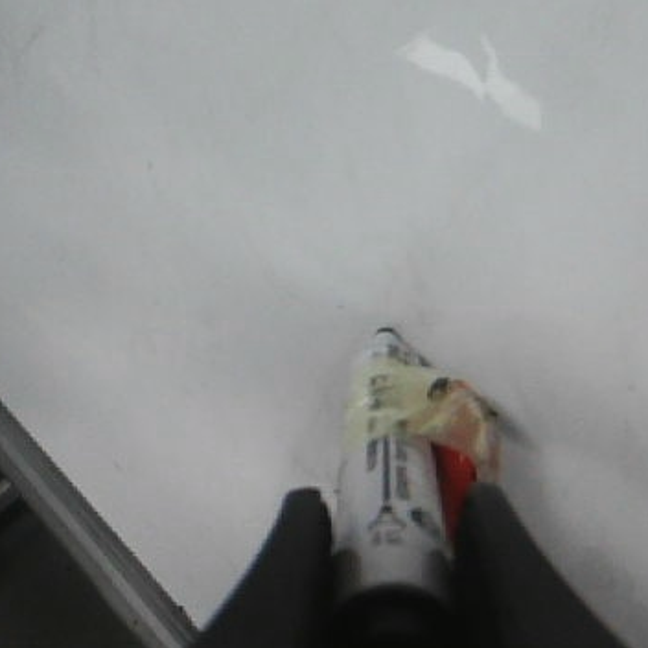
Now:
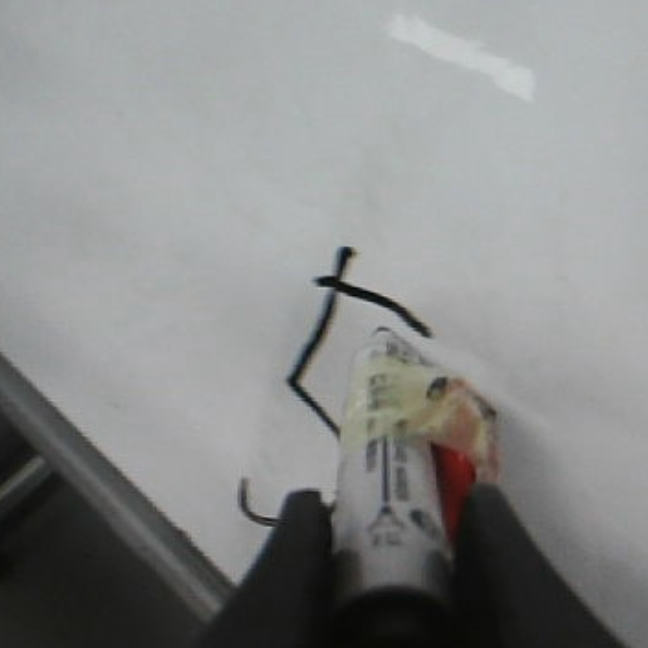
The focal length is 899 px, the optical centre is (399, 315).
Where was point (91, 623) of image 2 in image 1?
[67, 641]
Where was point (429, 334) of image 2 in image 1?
hidden
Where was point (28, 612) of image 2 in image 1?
[3, 626]
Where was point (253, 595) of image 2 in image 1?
on the gripper
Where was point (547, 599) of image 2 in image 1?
on the gripper
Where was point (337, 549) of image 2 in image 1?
on the gripper
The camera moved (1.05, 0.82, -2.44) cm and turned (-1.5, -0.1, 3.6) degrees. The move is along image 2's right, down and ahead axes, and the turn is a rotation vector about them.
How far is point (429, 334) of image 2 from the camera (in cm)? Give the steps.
Same point in image 1: hidden, so can't triangulate
Depth ≈ 23.2 cm
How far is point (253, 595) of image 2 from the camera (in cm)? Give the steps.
Same point in image 1: it moves with the camera, so can't triangulate
Depth ≈ 8.6 cm
